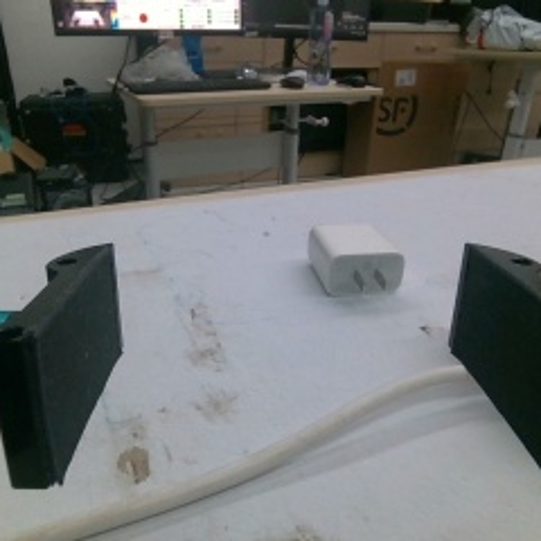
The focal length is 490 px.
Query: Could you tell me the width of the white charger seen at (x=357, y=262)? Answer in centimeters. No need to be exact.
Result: 5 cm
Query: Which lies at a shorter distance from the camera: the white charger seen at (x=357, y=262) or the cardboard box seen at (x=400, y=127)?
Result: the white charger
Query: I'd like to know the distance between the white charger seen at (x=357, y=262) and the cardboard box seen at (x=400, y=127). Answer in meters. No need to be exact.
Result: 2.56 m
